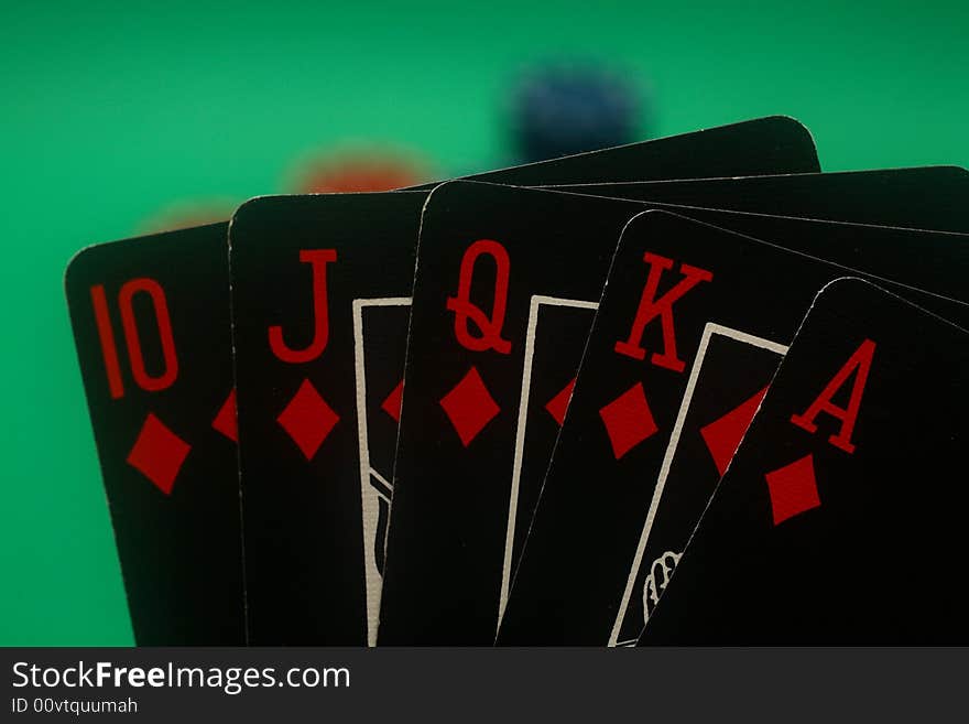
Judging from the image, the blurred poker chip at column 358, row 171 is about 3.9 centimetres long.
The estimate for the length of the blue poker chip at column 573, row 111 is 3.8 centimetres.
